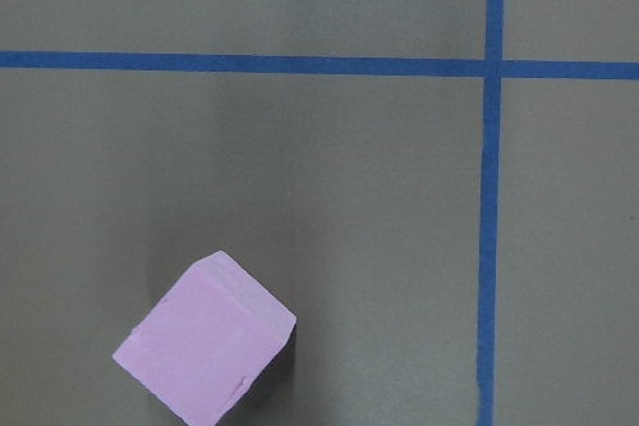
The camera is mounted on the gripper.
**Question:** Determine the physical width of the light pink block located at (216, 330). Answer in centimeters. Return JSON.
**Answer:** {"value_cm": 8.1}

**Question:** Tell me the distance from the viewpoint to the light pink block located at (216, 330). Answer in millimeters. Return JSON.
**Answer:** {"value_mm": 284}

